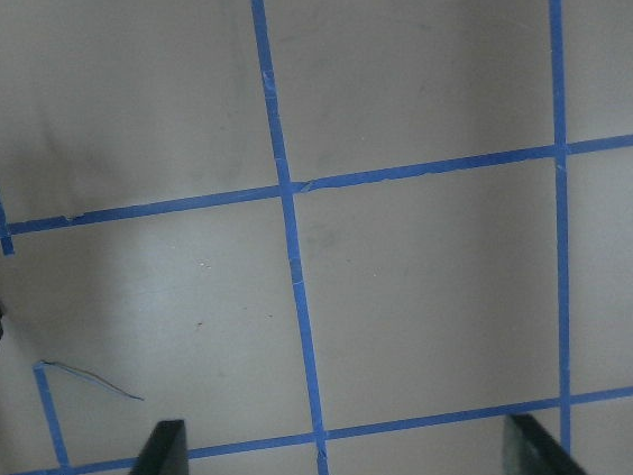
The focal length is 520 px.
**How far does the camera sit from the surface at column 414, row 44? Give it in centimetres.**
42.9 centimeters.

**How far does the camera sit from the surface at column 207, row 382? Give it in centimetres.**
48.3 centimeters.

**How far does the camera sit from the surface at column 225, row 385? Give it in centimetres.**
48.5 centimeters.

**How far does the camera sit from the surface at column 521, row 325? Give it in centimetres.**
48.9 centimeters.

**How far does the camera sit from the surface at column 374, row 81? Give it in centimetres.**
43.3 centimeters.

**How far does the camera sit from the surface at column 496, row 250? Give it in centimetres.**
47.1 centimeters.

**Measure the surface at column 225, row 385 to the surface at column 374, row 81, straight line. Give it in centimetres.**
30.3 centimeters.

